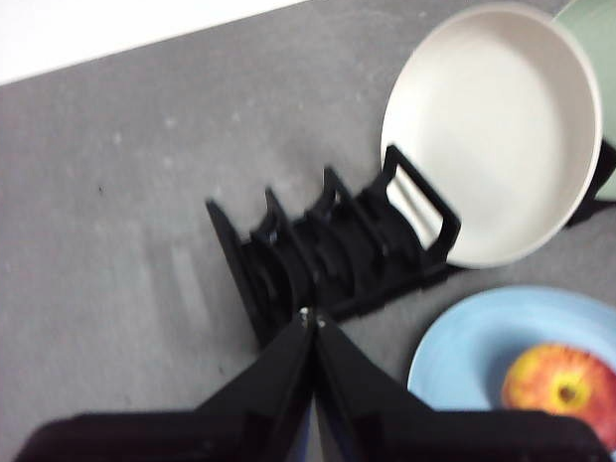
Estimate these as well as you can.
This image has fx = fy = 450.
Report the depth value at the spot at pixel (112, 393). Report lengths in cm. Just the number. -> 35.8
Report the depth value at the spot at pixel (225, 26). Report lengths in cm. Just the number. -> 69.5
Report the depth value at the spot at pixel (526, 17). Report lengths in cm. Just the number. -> 31.6
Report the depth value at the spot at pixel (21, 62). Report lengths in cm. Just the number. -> 63.0
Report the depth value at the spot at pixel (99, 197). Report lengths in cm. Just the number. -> 49.1
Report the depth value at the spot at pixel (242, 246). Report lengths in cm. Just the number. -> 40.7
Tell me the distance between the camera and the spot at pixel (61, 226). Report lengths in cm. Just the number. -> 47.0
